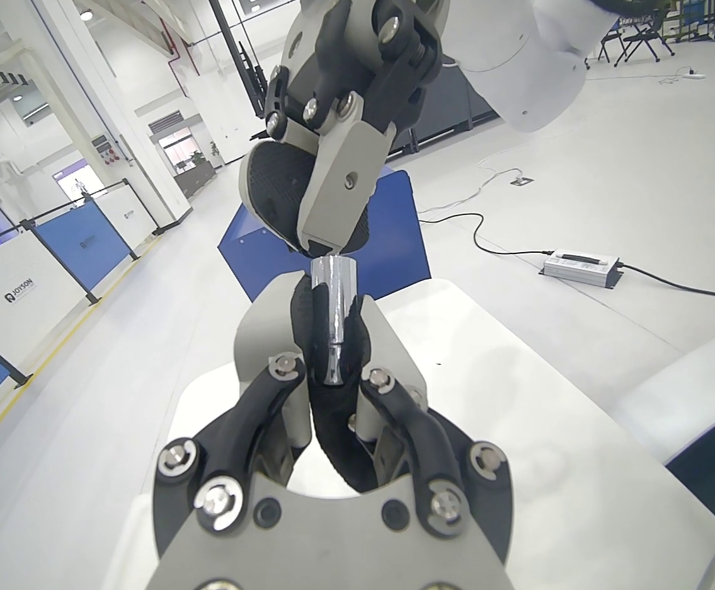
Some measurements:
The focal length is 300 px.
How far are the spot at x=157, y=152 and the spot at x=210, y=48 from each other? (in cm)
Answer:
It's about 233.8cm.
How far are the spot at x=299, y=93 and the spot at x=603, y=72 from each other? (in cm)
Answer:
It's about 655.1cm.
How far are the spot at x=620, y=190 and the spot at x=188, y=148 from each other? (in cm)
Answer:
It's about 748.2cm.
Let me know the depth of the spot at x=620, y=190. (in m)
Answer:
Depth: 1.828m.
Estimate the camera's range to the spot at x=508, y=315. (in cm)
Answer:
Its depth is about 132.2cm.
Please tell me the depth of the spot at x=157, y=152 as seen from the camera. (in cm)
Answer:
The depth is 554.7cm.
